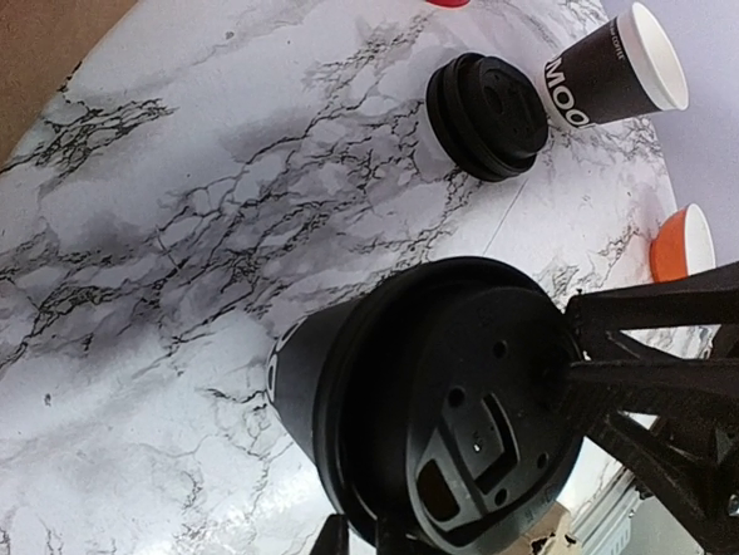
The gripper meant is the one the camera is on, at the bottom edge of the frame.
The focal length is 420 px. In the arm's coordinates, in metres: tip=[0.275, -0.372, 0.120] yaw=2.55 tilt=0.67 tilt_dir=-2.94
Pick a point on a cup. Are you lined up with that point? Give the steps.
Cup: pixel (681, 251)
Where the gripper would land if lowered straight down: (249, 431)
Error right in the picture ≈ 0.391 m
Error up in the picture ≈ 0.111 m
Picture right, in the arm's axes = (cos(yaw), sin(yaw)) = (cos(2.55), sin(2.55)) = (-0.830, 0.558)
Picture up, in the arm's axes = (-sin(yaw), cos(yaw)) = (-0.558, -0.830)
Move = error right * picture right + error up * picture up = 0.391 * (-0.830, 0.558) + 0.111 * (-0.558, -0.830) = (-0.386, 0.126) m
Goal = tip + move = (0.275, -0.372) + (-0.386, 0.126) = (-0.111, -0.246) m
Length of the move = sqrt((-0.386)^2 + 0.126^2) = 0.406 m
Lined up (within 0.02 m)? 0.406 >= 0.02, so no
